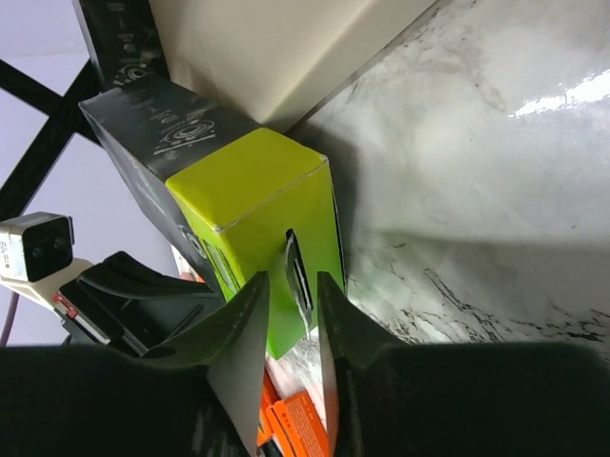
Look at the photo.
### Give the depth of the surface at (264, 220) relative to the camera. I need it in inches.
5.4

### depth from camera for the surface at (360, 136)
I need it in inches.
6.3

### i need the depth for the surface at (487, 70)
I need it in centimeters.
10.1

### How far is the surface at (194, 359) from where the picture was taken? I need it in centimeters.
6.7

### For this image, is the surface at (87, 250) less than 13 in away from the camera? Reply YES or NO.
NO

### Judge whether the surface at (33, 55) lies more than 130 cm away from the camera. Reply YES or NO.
NO

